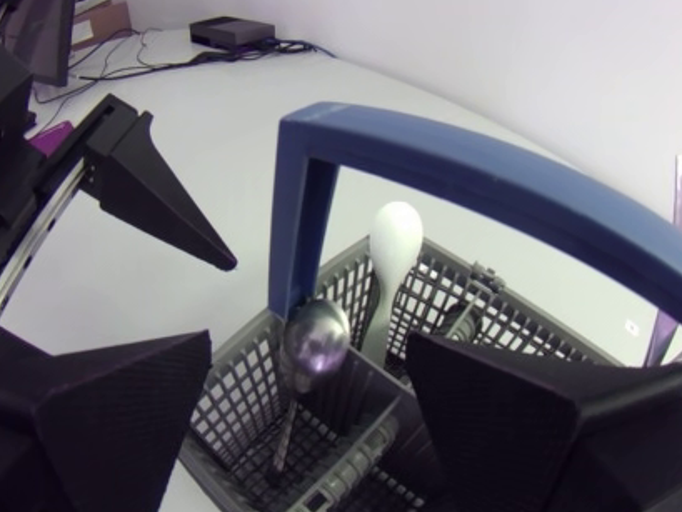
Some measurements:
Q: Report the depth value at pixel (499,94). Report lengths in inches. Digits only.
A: 22.0
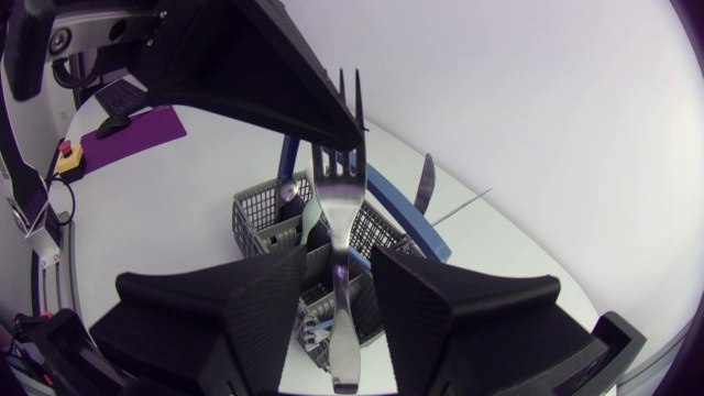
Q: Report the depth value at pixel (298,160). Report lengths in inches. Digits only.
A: 22.3
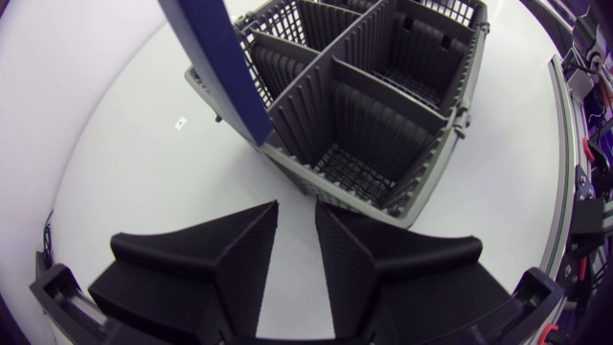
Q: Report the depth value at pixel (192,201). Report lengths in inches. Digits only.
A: 8.6
